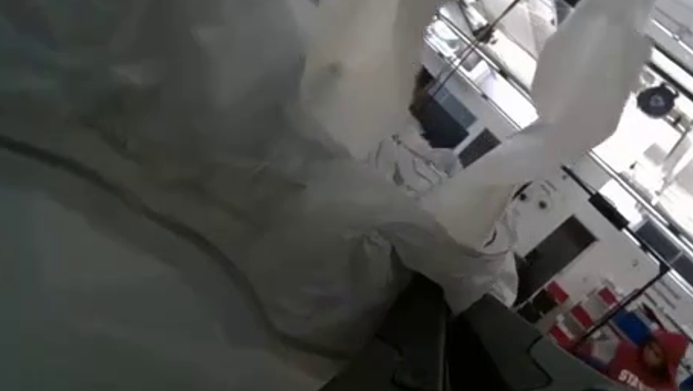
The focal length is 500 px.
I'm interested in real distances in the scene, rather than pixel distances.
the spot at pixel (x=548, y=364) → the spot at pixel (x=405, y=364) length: 1.9 centimeters
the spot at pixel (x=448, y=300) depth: 8.8 centimeters
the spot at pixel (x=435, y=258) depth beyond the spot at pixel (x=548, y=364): 3.5 centimeters
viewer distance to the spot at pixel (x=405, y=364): 6.4 centimeters
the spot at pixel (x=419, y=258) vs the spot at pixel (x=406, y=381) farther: the spot at pixel (x=419, y=258)
